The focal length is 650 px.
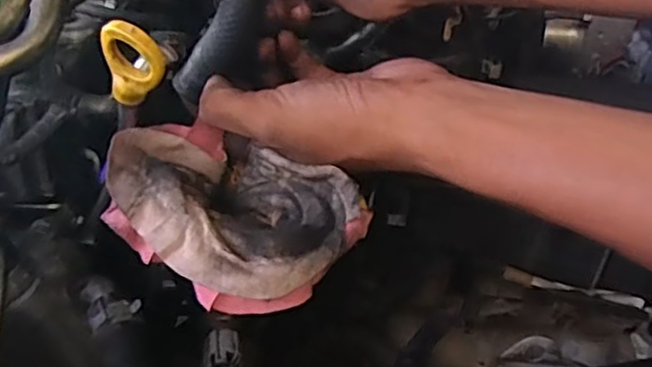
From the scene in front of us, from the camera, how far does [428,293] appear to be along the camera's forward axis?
0.46 metres

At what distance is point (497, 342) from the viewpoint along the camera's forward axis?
0.49m

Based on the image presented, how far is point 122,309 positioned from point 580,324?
1.063 feet

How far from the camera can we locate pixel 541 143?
10.97 inches

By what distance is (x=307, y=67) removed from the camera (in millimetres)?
388

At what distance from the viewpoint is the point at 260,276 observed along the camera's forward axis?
0.935ft

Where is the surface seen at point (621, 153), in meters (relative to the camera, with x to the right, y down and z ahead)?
(0.119, -0.012, 0.260)

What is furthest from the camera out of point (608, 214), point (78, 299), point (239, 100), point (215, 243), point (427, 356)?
point (427, 356)

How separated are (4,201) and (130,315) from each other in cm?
11.6

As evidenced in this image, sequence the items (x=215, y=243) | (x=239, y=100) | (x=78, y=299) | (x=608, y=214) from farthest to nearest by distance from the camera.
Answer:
(x=78, y=299), (x=239, y=100), (x=215, y=243), (x=608, y=214)

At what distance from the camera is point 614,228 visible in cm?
26.2

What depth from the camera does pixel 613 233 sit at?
0.27m

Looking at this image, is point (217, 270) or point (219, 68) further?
point (219, 68)

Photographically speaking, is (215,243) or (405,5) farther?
(405,5)

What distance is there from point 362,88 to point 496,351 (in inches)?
10.76

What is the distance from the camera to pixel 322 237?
1.006ft

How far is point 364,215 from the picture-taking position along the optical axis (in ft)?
1.05

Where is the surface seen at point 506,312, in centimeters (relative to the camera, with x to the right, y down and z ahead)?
(12.8, 9.1, 45.7)

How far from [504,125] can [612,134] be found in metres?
0.04

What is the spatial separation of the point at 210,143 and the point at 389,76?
102mm

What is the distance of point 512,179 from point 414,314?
0.22 m

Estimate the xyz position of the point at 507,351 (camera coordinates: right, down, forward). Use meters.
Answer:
(0.133, 0.123, 0.474)

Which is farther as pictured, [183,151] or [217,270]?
[183,151]
